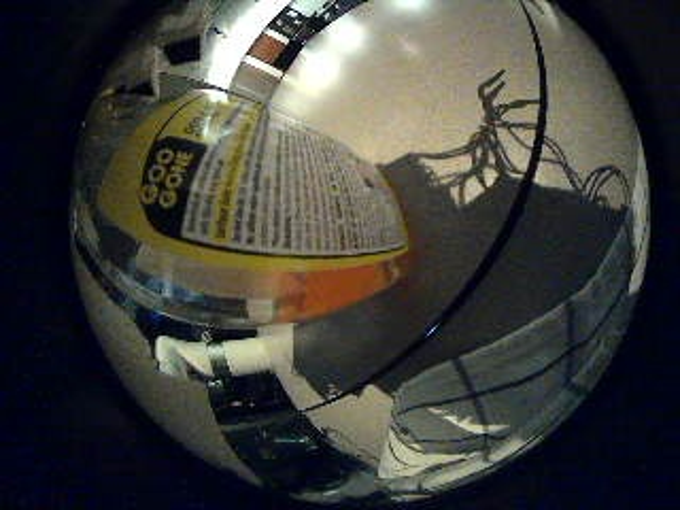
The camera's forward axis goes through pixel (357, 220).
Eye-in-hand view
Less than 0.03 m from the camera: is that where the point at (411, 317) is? No
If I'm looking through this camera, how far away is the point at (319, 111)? 0.202 m
